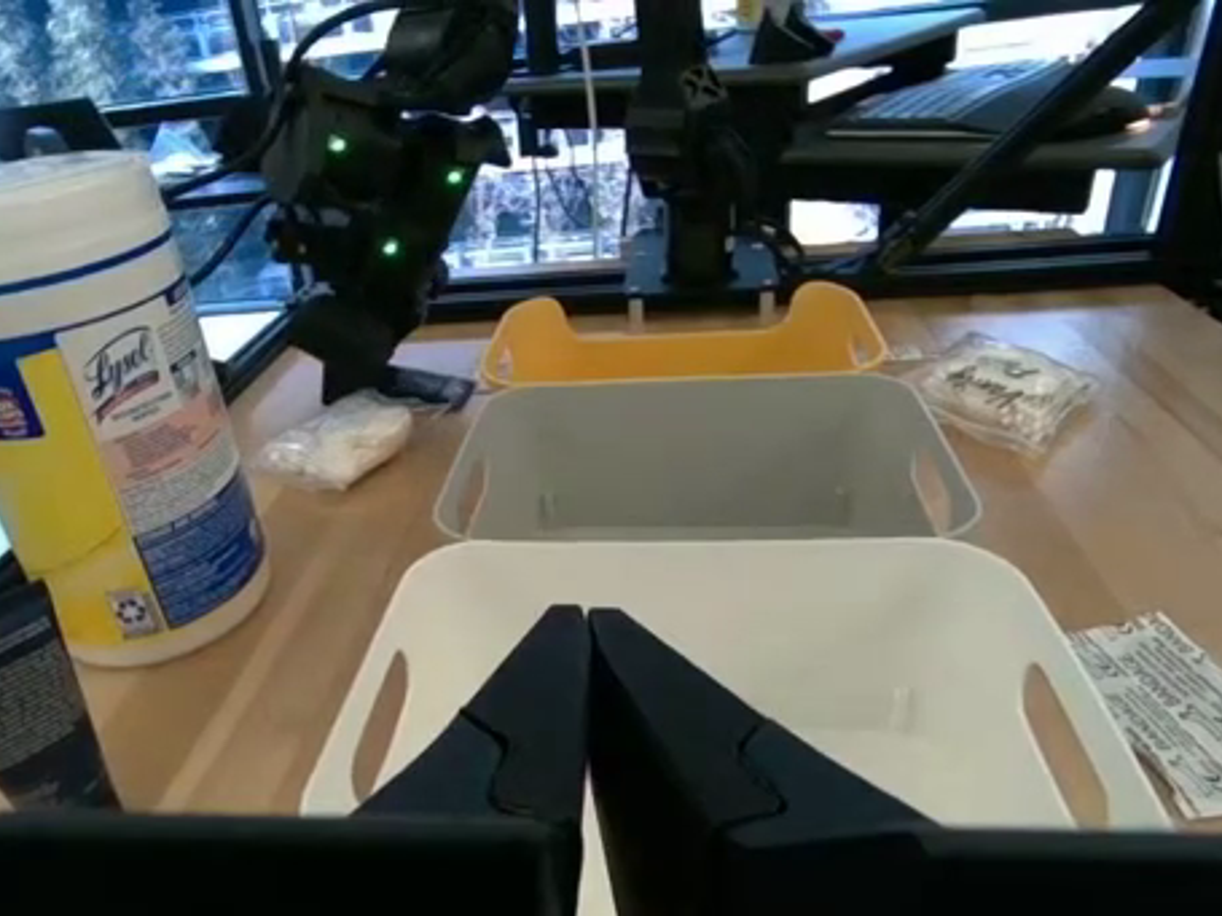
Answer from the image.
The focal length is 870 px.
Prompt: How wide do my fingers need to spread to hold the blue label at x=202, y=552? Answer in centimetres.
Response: 5.9 cm.

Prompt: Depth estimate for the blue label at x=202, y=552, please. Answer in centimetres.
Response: 39.4 cm.

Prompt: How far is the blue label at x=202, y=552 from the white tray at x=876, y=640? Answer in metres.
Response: 0.282 m.

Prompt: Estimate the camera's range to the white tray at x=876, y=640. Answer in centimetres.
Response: 28.9 cm.

